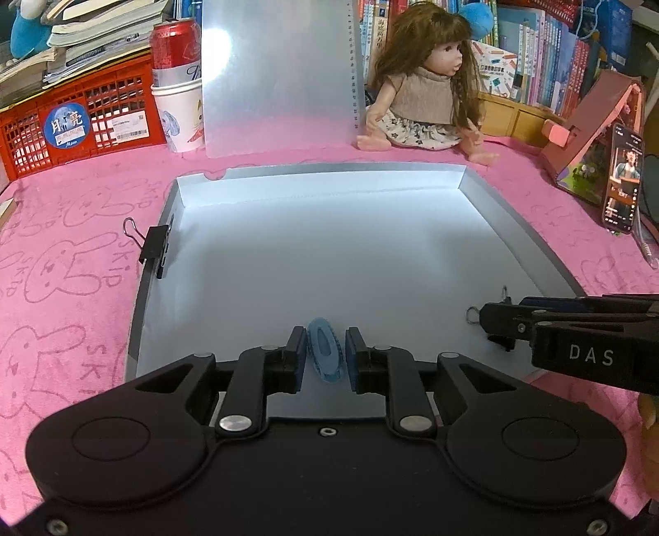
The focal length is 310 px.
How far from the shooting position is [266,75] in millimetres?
351

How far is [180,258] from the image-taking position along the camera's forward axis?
8.51 inches

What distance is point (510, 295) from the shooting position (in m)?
0.22

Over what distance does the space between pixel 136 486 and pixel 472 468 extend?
0.06m

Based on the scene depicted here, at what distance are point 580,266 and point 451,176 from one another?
0.19 m

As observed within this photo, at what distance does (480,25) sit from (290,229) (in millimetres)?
499

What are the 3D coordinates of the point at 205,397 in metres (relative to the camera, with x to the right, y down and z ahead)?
(-0.036, 0.040, 0.078)

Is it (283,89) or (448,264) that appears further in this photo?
(283,89)

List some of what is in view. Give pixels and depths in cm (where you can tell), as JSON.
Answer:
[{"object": "small blue clip", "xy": [325, 350], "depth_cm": 16.4}, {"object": "red can", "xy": [176, 49], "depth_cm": 27.0}, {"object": "doll", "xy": [424, 86], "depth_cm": 37.9}, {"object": "clear plastic sheet", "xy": [280, 74]}, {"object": "pink cardboard house", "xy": [584, 128]}, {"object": "phone", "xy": [621, 177]}]

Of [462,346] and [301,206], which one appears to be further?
[301,206]

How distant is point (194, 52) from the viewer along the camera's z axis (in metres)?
0.29

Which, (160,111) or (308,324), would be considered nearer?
(308,324)

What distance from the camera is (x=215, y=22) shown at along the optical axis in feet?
0.97

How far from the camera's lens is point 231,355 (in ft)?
0.55

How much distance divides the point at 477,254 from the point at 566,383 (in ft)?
0.45

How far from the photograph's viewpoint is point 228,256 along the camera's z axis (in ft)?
0.73

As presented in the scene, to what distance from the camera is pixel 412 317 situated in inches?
7.80

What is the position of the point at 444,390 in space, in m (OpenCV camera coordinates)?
(0.035, 0.039, 0.082)
